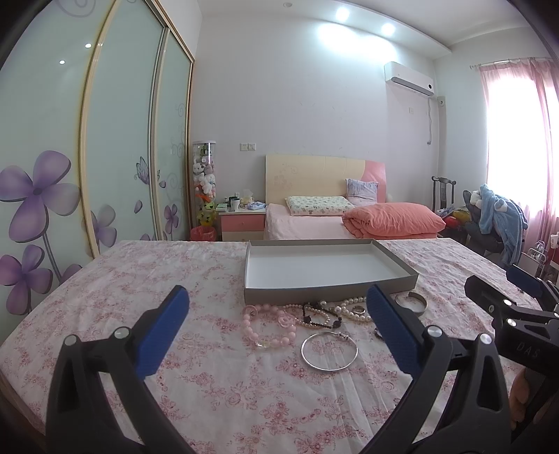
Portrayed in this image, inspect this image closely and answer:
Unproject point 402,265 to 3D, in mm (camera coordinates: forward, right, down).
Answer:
(393, 260, 80)

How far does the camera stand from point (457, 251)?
51.4 cm

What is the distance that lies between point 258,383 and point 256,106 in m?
2.426

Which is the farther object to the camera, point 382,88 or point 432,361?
point 382,88

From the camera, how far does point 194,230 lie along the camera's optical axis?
2.044 meters

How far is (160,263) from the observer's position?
1.415ft

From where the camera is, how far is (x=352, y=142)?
2299mm

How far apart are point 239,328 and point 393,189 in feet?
9.252

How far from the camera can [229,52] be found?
5.994ft

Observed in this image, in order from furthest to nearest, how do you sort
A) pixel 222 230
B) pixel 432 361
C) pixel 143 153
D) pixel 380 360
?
1. pixel 222 230
2. pixel 143 153
3. pixel 380 360
4. pixel 432 361

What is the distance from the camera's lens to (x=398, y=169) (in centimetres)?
245.1

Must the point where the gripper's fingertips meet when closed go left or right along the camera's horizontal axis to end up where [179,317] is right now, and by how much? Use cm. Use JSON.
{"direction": "left", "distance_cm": 4.9}

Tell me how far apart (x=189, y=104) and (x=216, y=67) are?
0.542 metres

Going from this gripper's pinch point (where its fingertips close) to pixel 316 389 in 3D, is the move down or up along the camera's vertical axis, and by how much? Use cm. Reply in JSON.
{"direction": "down", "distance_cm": 13.5}

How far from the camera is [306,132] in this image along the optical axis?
2223 millimetres

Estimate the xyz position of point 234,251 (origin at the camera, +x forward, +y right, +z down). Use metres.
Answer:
(0.516, -0.109, 0.057)

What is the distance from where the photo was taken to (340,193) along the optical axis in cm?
237.2

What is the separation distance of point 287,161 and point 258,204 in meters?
0.559

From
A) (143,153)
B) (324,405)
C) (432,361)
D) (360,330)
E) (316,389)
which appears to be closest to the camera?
(432,361)

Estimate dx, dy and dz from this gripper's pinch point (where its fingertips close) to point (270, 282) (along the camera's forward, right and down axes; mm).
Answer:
(253, -15, 65)

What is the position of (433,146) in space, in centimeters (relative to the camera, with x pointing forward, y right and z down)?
(240.5, 230.2, -120.7)

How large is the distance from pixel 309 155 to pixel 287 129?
1.280ft

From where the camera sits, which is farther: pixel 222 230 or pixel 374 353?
pixel 222 230

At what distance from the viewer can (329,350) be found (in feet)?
0.761

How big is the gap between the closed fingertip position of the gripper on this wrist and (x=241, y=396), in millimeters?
146

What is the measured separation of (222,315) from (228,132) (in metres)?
2.230

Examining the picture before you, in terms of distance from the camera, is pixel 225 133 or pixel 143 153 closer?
pixel 143 153
